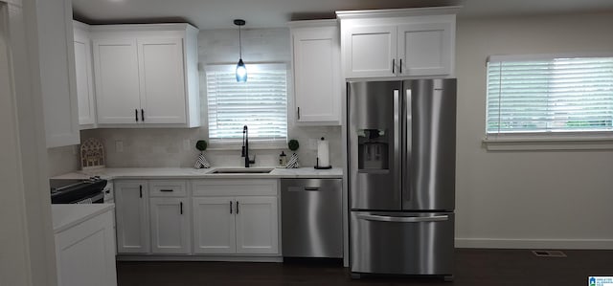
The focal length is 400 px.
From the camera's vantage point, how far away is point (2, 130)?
1477mm

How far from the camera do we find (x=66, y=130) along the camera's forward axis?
2117mm

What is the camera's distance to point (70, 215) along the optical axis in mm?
2021

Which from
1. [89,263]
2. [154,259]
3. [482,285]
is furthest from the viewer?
[154,259]

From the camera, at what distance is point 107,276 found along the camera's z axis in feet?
7.41

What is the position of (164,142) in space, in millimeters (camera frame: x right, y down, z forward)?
(-1516, -10, 4219)

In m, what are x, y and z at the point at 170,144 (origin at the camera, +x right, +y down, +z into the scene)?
(-1.45, 0.02, 4.22)

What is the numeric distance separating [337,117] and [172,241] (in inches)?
76.3

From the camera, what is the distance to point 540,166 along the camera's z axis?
393 cm

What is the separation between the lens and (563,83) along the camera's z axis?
12.6 feet

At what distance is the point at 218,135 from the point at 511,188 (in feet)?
10.1

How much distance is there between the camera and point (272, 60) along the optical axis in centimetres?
409

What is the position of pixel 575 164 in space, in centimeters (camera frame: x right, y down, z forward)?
(265, 21, 390)

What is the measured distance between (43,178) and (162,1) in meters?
2.11

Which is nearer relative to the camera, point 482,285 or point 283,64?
point 482,285

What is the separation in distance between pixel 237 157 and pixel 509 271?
2.79 m

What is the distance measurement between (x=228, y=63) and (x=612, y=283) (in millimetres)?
3607

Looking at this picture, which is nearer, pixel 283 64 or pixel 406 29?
pixel 406 29

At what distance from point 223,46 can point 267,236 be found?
199cm

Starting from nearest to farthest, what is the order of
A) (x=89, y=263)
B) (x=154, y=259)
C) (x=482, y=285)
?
(x=89, y=263), (x=482, y=285), (x=154, y=259)

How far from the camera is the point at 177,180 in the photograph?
3680mm

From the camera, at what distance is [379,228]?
10.7ft

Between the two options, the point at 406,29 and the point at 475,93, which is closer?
the point at 406,29
